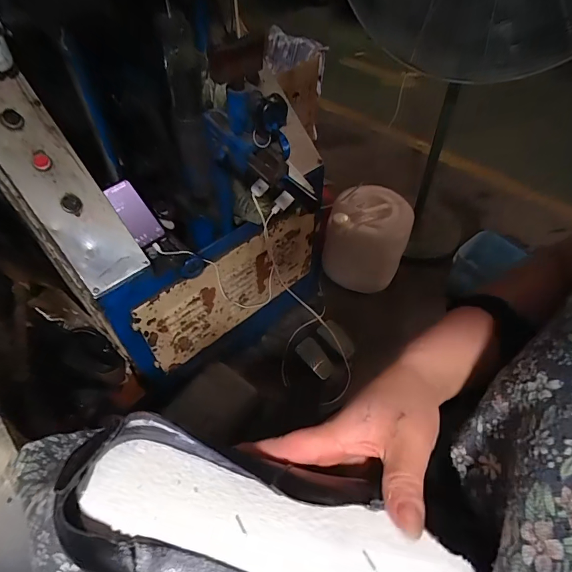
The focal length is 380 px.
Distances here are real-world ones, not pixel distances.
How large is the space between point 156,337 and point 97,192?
0.35m

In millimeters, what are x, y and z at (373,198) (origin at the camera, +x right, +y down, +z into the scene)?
(315, -318, 1391)

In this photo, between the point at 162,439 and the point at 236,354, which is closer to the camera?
the point at 162,439

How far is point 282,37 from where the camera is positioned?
1228 millimetres

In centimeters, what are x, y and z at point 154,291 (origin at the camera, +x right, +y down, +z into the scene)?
(-28.5, 1.1, 83.4)

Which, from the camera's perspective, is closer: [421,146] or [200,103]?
[200,103]

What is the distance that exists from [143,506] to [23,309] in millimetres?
1019

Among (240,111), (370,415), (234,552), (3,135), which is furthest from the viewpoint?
(3,135)

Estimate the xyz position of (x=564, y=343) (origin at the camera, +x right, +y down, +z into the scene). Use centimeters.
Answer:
(15.8, 3.3, 21.9)

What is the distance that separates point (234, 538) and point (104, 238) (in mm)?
686

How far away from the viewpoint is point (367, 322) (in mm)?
1533

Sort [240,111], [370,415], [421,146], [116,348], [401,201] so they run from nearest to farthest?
[370,415] → [240,111] → [116,348] → [401,201] → [421,146]

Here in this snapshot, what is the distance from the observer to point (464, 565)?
229 millimetres

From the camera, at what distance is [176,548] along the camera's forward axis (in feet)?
0.64

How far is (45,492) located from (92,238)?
21.35 inches

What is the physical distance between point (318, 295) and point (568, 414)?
4.070 ft

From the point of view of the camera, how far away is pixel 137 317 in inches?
33.21

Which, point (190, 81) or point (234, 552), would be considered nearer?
point (234, 552)

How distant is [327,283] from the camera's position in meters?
1.47

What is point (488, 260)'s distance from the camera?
149.6 centimetres

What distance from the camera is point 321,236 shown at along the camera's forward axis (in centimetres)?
129.3

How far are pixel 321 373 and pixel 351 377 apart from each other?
0.328 feet

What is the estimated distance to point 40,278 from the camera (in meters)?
1.18
